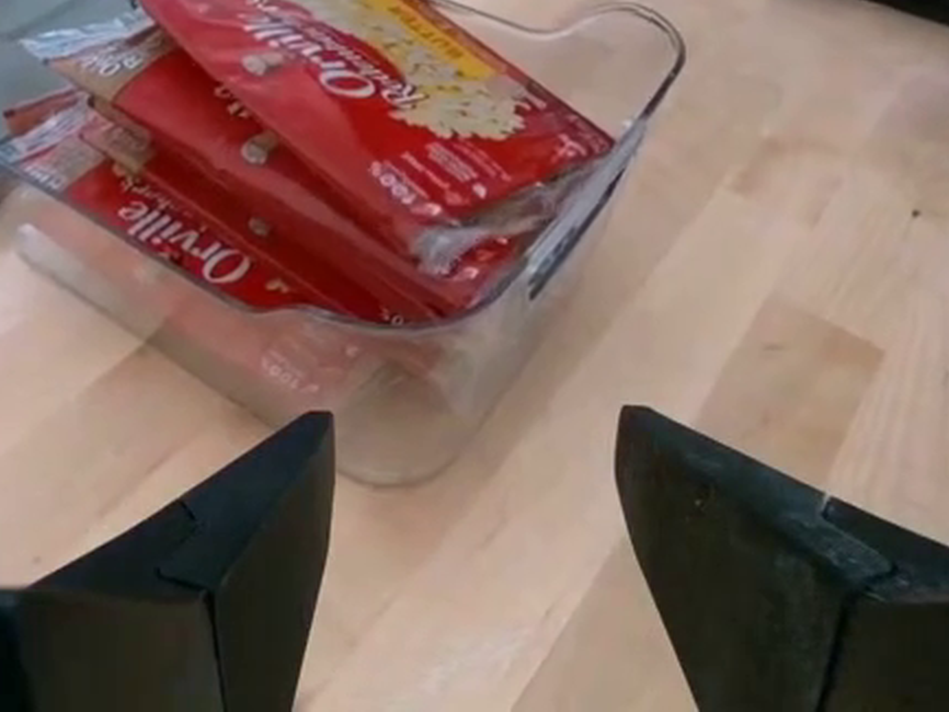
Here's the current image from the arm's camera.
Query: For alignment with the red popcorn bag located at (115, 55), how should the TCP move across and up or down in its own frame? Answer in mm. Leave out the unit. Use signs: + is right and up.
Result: (-108, 59)
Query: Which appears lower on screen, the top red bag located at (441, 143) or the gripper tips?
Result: the gripper tips
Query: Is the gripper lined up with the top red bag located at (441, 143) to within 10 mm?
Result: no
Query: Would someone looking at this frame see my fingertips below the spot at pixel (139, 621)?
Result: no
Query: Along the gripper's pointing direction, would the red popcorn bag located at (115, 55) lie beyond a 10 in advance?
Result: no
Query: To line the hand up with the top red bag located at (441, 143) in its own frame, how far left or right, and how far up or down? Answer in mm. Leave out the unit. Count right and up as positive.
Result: (-2, 34)
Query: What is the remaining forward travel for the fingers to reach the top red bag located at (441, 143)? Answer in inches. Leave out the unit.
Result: 4.6
